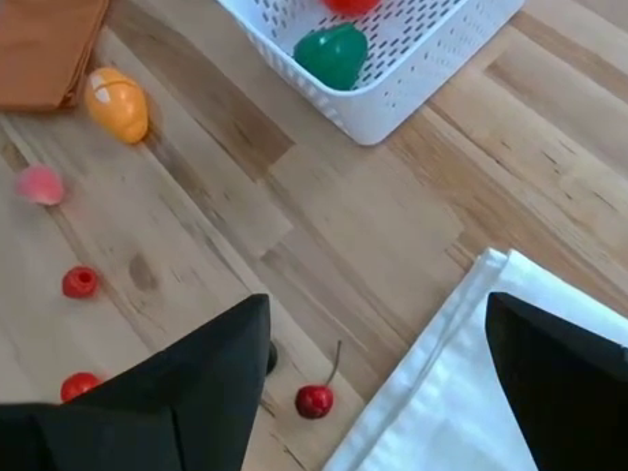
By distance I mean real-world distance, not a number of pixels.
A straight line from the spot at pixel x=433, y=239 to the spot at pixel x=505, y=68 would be 0.139 m long.
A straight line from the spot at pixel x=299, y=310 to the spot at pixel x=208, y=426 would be 0.237 m long.
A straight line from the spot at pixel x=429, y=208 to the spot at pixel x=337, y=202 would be 0.065 m long.
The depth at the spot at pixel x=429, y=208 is 0.303 m.
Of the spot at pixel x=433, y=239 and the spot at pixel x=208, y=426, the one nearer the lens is the spot at pixel x=208, y=426.
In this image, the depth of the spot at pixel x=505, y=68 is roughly 0.315 m.
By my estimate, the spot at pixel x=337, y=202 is 0.321 m from the camera.
